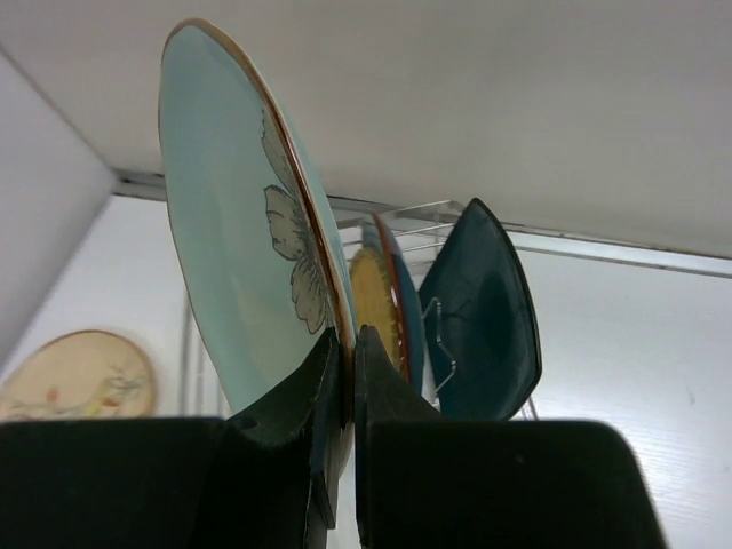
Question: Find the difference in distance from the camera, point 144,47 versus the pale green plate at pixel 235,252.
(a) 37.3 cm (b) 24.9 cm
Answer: b

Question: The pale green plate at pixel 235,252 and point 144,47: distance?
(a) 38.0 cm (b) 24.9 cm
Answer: a

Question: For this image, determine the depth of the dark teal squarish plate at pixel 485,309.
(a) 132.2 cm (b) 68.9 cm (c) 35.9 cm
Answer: c

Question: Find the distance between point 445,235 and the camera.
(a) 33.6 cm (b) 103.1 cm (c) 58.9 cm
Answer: c

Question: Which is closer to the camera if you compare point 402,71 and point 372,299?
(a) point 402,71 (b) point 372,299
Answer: b

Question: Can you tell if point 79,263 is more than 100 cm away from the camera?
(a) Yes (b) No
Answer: b

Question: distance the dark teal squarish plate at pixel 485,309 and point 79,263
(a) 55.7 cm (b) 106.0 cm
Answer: a

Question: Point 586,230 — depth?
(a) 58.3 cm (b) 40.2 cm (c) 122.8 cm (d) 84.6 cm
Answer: a

